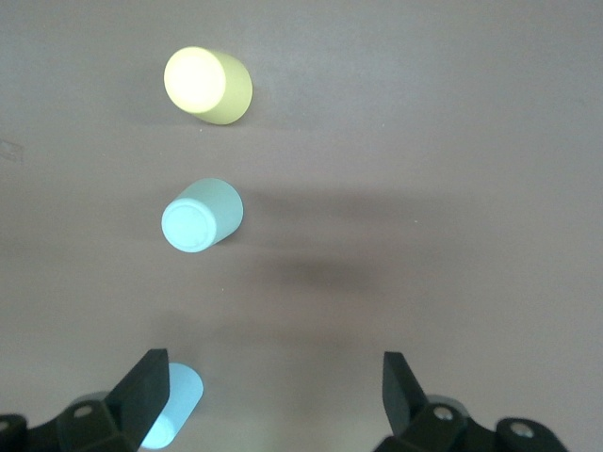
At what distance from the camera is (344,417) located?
1.689 ft

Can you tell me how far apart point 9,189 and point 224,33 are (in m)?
0.33

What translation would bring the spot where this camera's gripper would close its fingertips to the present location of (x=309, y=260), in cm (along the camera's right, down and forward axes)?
(1.8, -1.9, 28.9)

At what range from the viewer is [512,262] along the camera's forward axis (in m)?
0.44

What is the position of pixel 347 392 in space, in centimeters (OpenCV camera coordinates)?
(6.0, 22.8, 50.3)

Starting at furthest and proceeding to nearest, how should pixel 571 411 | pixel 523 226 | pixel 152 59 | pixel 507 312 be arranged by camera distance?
1. pixel 571 411
2. pixel 507 312
3. pixel 523 226
4. pixel 152 59

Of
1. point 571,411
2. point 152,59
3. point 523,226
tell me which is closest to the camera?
point 152,59

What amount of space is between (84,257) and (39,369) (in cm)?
19.8

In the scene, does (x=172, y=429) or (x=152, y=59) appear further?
(x=172, y=429)

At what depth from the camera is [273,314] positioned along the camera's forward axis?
1.560 feet

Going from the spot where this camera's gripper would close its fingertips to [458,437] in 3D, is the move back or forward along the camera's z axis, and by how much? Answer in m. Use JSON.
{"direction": "back", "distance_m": 0.068}

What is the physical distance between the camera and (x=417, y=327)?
470mm

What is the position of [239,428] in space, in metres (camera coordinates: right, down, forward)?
(-0.094, 0.295, 0.530)

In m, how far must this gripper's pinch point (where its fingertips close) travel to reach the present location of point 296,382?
0.37

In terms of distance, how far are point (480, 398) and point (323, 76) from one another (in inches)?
18.40

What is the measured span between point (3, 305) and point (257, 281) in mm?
353

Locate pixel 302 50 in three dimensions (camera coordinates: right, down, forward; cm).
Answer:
(-0.1, -19.0, 38.9)

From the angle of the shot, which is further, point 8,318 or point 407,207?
point 8,318

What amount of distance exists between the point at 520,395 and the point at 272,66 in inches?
20.86

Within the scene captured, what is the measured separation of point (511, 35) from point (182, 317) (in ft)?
1.66

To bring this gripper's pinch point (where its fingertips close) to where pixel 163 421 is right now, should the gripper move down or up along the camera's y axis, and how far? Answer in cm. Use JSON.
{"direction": "down", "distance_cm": 16.7}

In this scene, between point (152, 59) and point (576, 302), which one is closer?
point (152, 59)

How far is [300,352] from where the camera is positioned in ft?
1.60

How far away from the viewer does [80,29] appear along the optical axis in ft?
1.29

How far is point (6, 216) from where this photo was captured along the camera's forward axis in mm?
456

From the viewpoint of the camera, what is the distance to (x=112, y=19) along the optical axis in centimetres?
38.9

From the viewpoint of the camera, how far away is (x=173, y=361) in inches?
19.79
